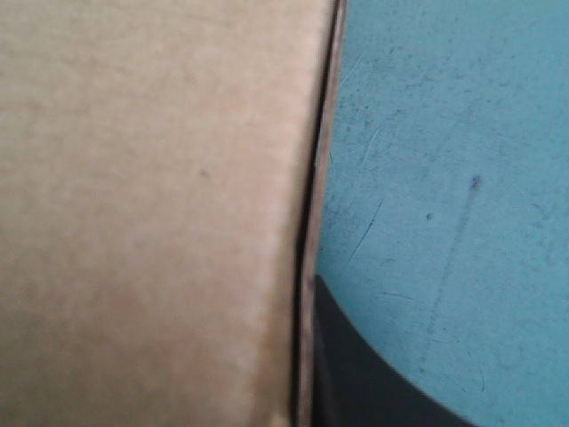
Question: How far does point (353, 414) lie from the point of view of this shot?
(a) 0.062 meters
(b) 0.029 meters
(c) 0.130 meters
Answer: (a) 0.062 meters

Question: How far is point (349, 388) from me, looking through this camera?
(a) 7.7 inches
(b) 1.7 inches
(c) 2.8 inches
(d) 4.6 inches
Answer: (c) 2.8 inches

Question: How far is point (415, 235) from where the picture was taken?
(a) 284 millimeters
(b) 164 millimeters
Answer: (a) 284 millimeters

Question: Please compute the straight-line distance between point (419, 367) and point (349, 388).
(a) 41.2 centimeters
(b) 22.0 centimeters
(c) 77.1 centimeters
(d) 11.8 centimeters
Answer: (b) 22.0 centimeters

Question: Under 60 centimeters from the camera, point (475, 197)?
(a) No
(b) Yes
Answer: (b) Yes

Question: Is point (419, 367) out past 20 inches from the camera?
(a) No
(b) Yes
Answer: (a) No

